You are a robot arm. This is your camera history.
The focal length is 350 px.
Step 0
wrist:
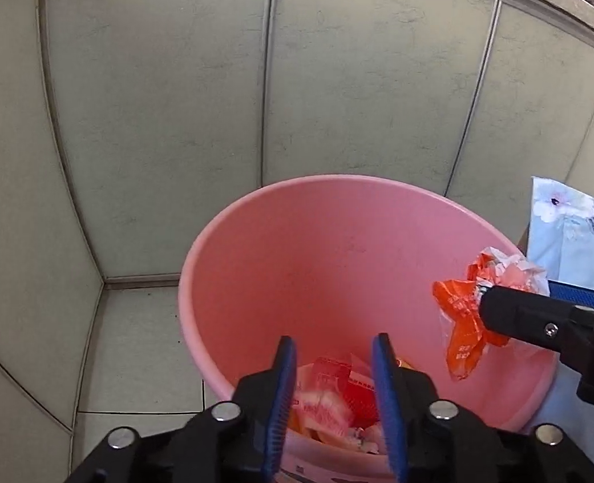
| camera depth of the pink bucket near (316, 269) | 32 cm |
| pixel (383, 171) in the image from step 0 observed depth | 67 cm |
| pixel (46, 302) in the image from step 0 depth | 48 cm |
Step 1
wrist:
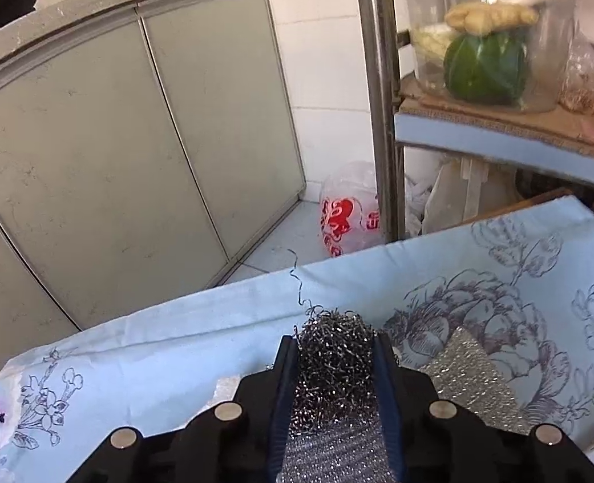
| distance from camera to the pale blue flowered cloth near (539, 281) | 18 cm |
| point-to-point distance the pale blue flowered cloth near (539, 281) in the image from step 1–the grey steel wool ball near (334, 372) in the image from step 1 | 15 cm |
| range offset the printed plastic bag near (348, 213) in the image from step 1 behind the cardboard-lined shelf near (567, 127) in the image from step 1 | 52 cm |
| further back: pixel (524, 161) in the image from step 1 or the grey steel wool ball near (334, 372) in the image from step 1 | Pixel (524, 161) in the image from step 1 |
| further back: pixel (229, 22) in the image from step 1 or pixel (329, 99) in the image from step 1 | Pixel (329, 99) in the image from step 1 |
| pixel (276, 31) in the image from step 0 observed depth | 48 cm |
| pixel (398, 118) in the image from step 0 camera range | 60 cm |
